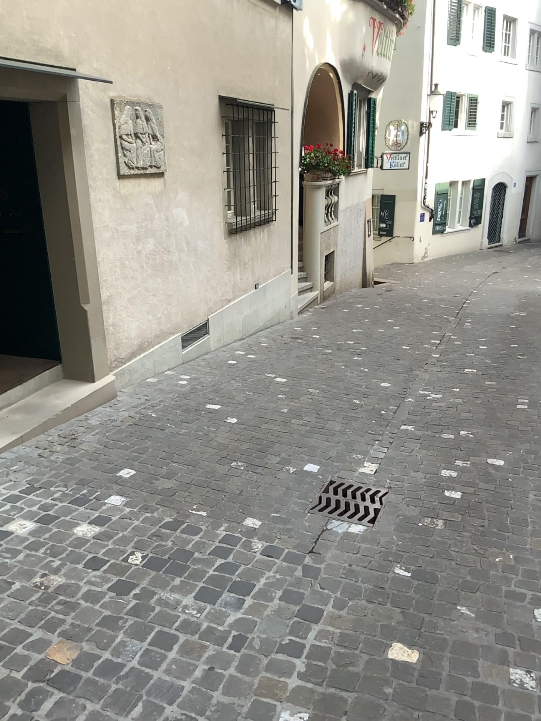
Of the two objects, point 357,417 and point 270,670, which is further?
point 357,417

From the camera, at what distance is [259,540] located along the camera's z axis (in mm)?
2961

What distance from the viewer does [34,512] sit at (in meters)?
3.08

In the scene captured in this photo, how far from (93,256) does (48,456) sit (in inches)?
68.3

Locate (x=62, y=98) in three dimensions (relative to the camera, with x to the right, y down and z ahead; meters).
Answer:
(-1.44, -1.77, 4.17)

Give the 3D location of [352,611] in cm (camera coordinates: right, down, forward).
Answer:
(34, 105, 244)

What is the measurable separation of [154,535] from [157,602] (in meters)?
0.54

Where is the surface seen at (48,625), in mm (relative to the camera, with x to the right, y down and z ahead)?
(-831, 1024, 2250)

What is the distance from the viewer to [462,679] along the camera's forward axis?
2078mm

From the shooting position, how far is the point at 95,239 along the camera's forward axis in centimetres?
488

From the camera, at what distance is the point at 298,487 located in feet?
11.8

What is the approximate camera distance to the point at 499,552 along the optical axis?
2902 mm

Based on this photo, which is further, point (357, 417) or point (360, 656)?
point (357, 417)

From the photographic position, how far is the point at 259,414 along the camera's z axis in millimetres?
4824

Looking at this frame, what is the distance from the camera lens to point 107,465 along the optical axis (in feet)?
12.2

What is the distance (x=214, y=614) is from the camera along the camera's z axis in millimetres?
2387

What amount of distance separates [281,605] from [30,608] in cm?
99

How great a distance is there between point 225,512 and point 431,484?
1311mm

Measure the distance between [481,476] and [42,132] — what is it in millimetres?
3851

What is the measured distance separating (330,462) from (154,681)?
7.08 feet
